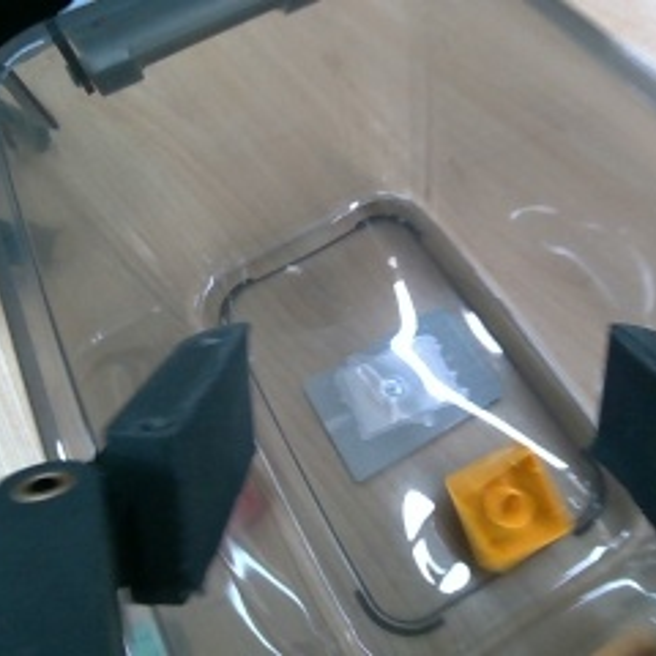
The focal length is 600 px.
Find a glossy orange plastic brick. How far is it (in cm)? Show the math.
Pixel: (515, 512)
Endpoints: (481, 460), (532, 551)
Span in pixels = √((532 − 481)² + (551 − 460)²) = 104 px
Physical span ≈ 3.8 cm
Distance = focal length × physical span ÷ span in pixels = 600 × 3.8 ÷ 104 = 21.9 cm
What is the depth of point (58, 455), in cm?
11.5
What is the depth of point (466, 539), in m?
0.222
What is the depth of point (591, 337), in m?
0.252
